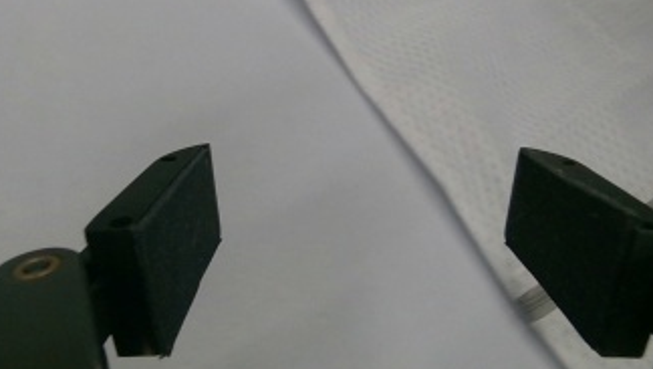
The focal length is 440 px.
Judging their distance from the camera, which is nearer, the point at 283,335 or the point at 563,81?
the point at 283,335

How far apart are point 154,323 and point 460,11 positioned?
289 millimetres

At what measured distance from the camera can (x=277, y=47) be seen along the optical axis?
249 millimetres

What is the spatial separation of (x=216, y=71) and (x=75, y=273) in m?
0.18

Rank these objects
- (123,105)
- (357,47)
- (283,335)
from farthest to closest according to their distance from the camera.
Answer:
(357,47) > (123,105) > (283,335)

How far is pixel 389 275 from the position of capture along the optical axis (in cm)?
19.4

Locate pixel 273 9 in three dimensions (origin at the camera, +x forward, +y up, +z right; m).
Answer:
(0.264, 0.106, -0.032)

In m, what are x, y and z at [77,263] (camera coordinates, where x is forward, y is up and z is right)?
(0.071, -0.013, -0.040)

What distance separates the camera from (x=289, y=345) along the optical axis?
0.563 ft

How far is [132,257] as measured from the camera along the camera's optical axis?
7.3cm

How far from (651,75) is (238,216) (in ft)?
0.98

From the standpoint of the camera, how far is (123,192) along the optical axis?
0.08m

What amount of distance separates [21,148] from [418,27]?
8.96 inches

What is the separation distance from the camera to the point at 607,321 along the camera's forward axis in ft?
0.25

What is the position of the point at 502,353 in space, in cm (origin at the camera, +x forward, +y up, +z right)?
(18.5, -7.3, 7.6)

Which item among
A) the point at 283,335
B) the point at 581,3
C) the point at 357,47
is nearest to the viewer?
the point at 283,335

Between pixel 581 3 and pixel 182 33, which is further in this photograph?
pixel 581 3

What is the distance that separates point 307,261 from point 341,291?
20 mm

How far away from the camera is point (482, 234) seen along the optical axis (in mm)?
211

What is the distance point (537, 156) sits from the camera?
0.10 m

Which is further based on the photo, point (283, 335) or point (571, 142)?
point (571, 142)

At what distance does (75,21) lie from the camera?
233mm
